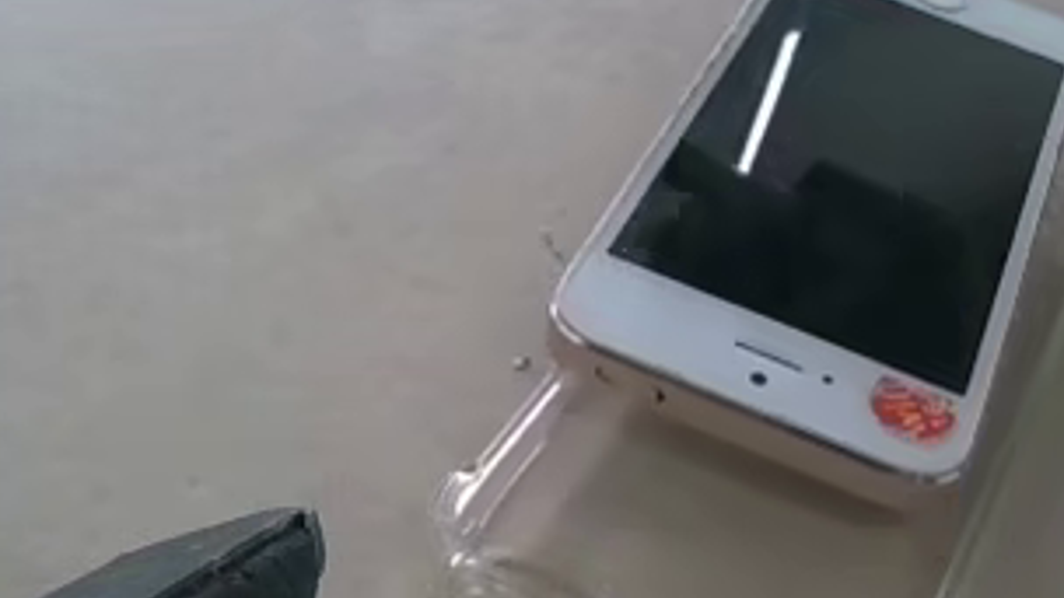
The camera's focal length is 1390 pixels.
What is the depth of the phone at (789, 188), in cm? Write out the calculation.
Real span ≈ 5.6 cm
Opposite edges: (660, 136), (1021, 281)
Apparent span = sqrt((1021 - 660)^2 + (281 - 136)^2) = 389 px
Depth = focal length * real span / apparent span = 1390 * 5.6 / 389 = 20.0 cm
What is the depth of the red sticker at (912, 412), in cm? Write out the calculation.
Real span ≈ 1.1 cm
Opposite edges: (872, 392), (950, 431)
Apparent span = sqrt((950 - 872)^2 + (431 - 392)^2) = 87 px
Depth = focal length * real span / apparent span = 1390 * 1.1 / 87 = 17.6 cm
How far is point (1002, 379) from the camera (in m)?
0.200
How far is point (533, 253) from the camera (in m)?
0.202
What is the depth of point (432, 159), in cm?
21.1
